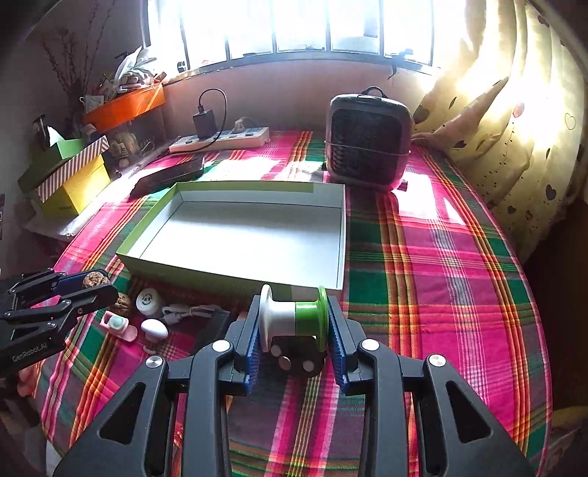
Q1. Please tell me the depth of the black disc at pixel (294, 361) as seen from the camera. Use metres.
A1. 0.142 metres.

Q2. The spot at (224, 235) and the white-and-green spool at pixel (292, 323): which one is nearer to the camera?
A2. The white-and-green spool at pixel (292, 323).

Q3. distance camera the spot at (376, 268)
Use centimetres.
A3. 21.4 centimetres.

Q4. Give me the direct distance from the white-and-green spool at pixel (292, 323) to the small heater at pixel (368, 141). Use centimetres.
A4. 25.2 centimetres.

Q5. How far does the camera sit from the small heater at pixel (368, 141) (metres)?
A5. 0.258 metres.

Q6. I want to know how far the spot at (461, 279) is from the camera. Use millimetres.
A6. 193 millimetres.

